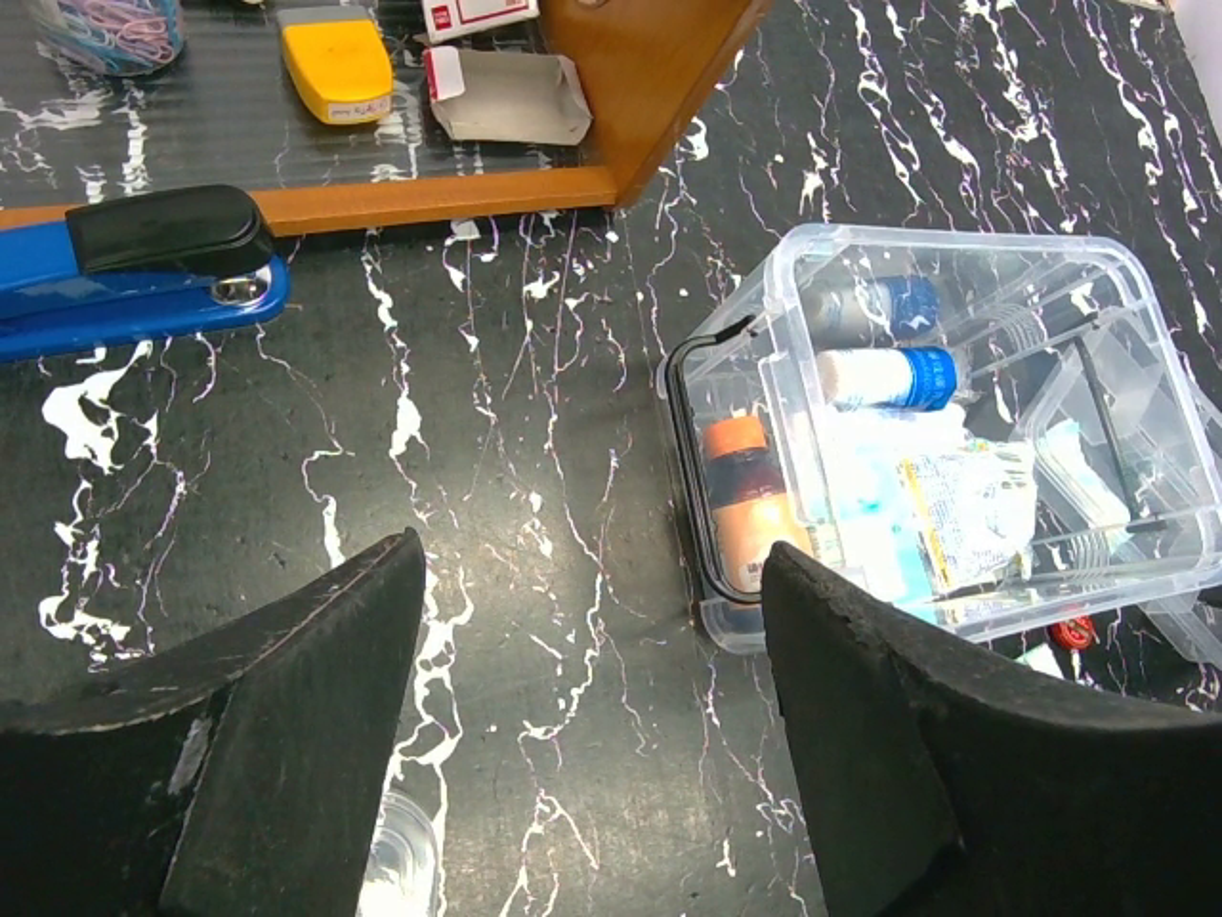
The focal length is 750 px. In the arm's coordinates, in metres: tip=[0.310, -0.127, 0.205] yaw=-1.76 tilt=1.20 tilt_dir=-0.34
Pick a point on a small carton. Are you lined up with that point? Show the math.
Small carton: at (516, 96)
Where the gripper would land if it went straight down: (434, 632)
Error right in the picture ≈ 0.017 m
Error up in the picture ≈ 0.264 m
Picture right, in the arm's axes = (cos(yaw), sin(yaw)) = (cos(-1.76), sin(-1.76)) = (-0.188, -0.982)
Picture up, in the arm's axes = (-sin(yaw), cos(yaw)) = (0.982, -0.188)
Move = error right × picture right + error up × picture up = 0.017 × (-0.188, -0.982) + 0.264 × (0.982, -0.188) = (0.256, -0.066) m
Target = tip + move = (0.310, -0.127) + (0.256, -0.066) = (0.566, -0.193) m
Distance to move = √(0.256² + (-0.066)²) = 0.264 m
Lined up (within 0.02 m)? 0.264 ≥ 0.02, so no
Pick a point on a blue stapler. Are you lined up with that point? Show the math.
Blue stapler: at (167, 262)
Where the gripper would land if it went straight down: (434, 632)
Error right in the picture ≈ -0.115 m
Error up in the picture ≈ 0.124 m
Picture right, in the arm's axes = (cos(yaw), sin(yaw)) = (cos(-1.76), sin(-1.76)) = (-0.188, -0.982)
Picture up, in the arm's axes = (-sin(yaw), cos(yaw)) = (0.982, -0.188)
Move = error right × picture right + error up × picture up = -0.115 × (-0.188, -0.982) + 0.124 × (0.982, -0.188) = (0.143, 0.090) m
Target = tip + move = (0.310, -0.127) + (0.143, 0.090) = (0.453, -0.037) m
Distance to move = √(0.143² + 0.090²) = 0.169 m
Lined up (within 0.02 m)? 0.169 ≥ 0.02, so no
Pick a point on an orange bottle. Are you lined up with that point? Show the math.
Orange bottle: at (749, 497)
Where the gripper would land if it went straight down: (434, 632)
Error right in the picture ≈ 0.129 m
Error up in the picture ≈ 0.060 m
Picture right, in the arm's axes = (cos(yaw), sin(yaw)) = (cos(-1.76), sin(-1.76)) = (-0.188, -0.982)
Picture up, in the arm's axes = (-sin(yaw), cos(yaw)) = (0.982, -0.188)
Move = error right × picture right + error up × picture up = 0.129 × (-0.188, -0.982) + 0.060 × (0.982, -0.188) = (0.035, -0.138) m
Target = tip + move = (0.310, -0.127) + (0.035, -0.138) = (0.345, -0.265) m
Distance to move = √(0.035² + (-0.138)²) = 0.142 m
Lined up (within 0.02 m)? 0.142 ≥ 0.02, so no
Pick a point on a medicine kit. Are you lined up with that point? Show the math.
Medicine kit: at (965, 415)
Where the gripper would land if it went straight down: (434, 632)
Error right in the picture ≈ 0.300 m
Error up in the picture ≈ 0.136 m
Picture right, in the arm's axes = (cos(yaw), sin(yaw)) = (cos(-1.76), sin(-1.76)) = (-0.188, -0.982)
Picture up, in the arm's axes = (-sin(yaw), cos(yaw)) = (0.982, -0.188)
Move = error right × picture right + error up × picture up = 0.300 × (-0.188, -0.982) + 0.136 × (0.982, -0.188) = (0.077, -0.320) m
Target = tip + move = (0.310, -0.127) + (0.077, -0.320) = (0.387, -0.447) m
Distance to move = √(0.077² + (-0.320)²) = 0.329 m
Lined up (within 0.02 m)? 0.329 ≥ 0.02, so no
